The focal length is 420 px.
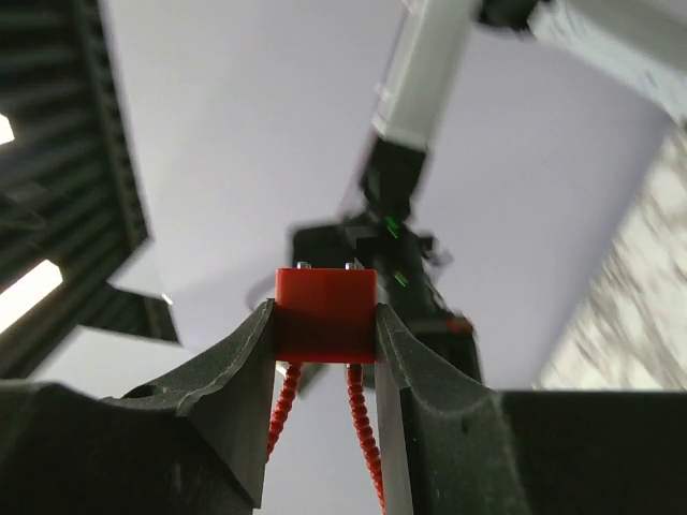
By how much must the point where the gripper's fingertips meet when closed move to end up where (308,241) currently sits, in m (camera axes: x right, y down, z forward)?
(-0.029, -0.038, 0.247)

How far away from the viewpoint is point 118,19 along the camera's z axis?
71.0 cm

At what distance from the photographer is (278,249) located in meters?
0.92

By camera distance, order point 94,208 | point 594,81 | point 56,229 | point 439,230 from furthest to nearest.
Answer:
point 94,208 > point 56,229 > point 439,230 > point 594,81

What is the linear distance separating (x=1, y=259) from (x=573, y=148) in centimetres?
335.3

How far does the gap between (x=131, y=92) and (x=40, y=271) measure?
9.571ft

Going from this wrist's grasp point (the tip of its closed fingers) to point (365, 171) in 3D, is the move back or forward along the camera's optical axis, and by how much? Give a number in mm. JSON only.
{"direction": "forward", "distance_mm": 237}

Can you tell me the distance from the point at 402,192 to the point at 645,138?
1.979ft

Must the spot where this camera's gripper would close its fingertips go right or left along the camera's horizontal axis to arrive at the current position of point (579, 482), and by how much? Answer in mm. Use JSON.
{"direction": "right", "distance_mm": 23}

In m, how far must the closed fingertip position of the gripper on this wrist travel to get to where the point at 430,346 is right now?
0.19

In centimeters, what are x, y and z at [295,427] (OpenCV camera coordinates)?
(-11.8, 38.3, 97.3)

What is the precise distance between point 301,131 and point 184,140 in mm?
234

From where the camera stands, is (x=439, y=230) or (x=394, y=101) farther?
(x=439, y=230)

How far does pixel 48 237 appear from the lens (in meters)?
2.98

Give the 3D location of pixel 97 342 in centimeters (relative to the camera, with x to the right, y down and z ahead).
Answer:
(-63.7, 20.5, 106.6)

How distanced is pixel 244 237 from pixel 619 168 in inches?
29.34

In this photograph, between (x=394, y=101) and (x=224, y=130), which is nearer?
(x=394, y=101)

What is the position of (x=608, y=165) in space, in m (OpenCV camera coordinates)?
(0.475, -0.176, 0.756)

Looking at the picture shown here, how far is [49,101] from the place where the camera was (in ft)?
8.88

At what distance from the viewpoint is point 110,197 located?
3334mm

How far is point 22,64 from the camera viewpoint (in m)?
2.49

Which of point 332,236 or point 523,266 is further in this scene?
point 523,266

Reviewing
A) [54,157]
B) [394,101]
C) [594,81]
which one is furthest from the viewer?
[54,157]

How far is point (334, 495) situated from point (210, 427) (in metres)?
0.91

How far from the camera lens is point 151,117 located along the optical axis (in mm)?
795

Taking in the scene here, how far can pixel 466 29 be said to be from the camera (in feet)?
1.30

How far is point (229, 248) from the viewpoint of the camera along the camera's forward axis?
93.3 centimetres
